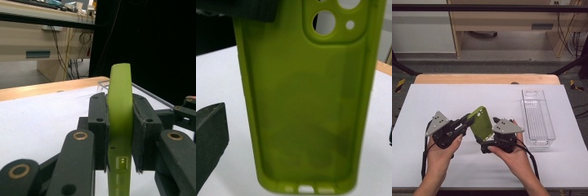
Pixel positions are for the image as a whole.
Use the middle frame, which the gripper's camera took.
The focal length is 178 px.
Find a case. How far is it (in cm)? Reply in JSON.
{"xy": [305, 94], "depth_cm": 9.7}
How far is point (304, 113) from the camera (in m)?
0.101
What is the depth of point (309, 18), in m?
0.082
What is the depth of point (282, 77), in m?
0.094
